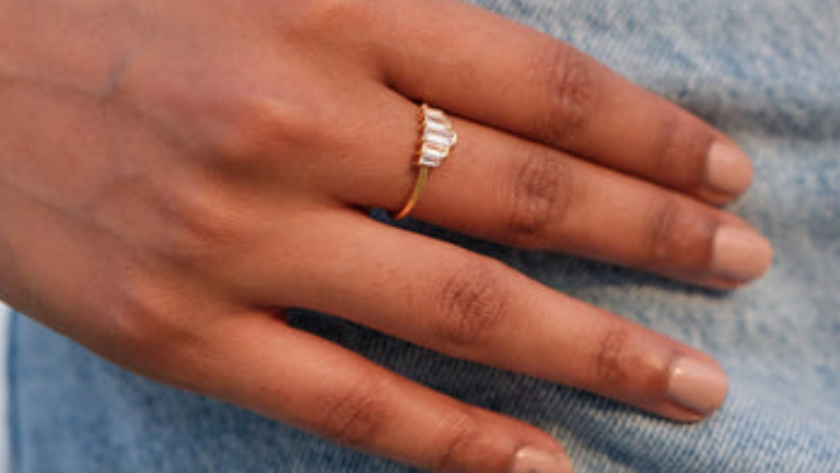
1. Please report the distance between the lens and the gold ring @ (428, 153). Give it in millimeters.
308 millimeters.
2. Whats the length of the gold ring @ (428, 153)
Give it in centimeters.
2.0 centimeters.
